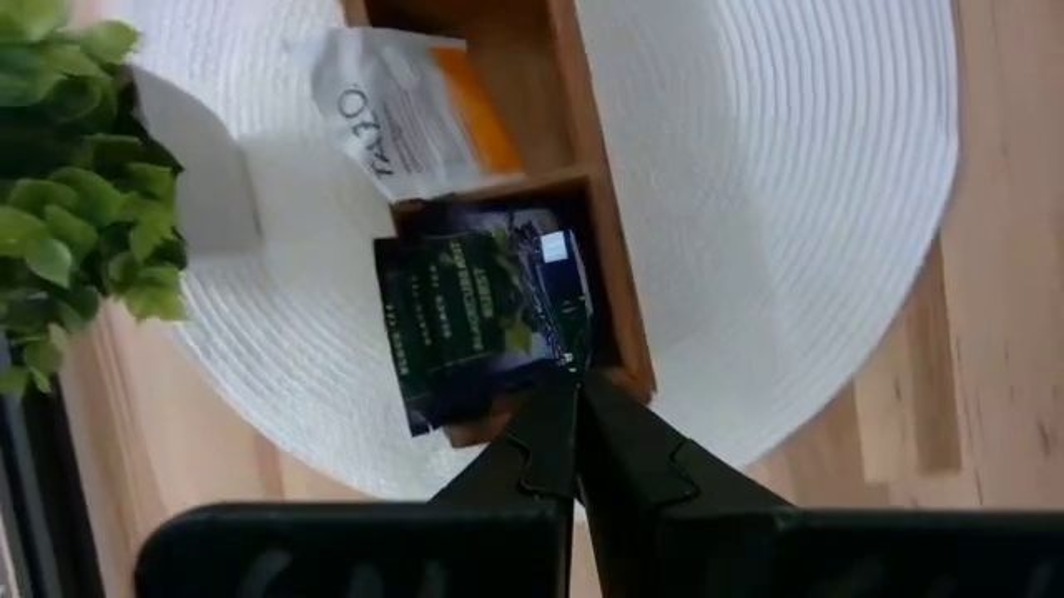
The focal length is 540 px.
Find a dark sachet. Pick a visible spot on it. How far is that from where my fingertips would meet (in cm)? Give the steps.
Where the fingertips would meet: at (586, 398), depth ≈ 11.0 cm
Dark sachet: at (482, 279), depth ≈ 18.3 cm
Ahead = object depth - fingertip depth = 18.3 - 11.0 = 7.3 cm
Right of the fingertips ≈ -2.8 cm
Down from the fingertips ≈ -2.7 cm
Distance = sqrt(ahead^2 + right^2 + down^2) = sqrt(7.3^2 + (-2.8)^2 + (-2.7)^2) = 8.3 cm
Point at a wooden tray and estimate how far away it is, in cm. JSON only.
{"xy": [519, 34], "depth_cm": 22.4}
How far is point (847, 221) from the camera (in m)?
0.238
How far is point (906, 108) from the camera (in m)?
0.233
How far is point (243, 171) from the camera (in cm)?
23.7
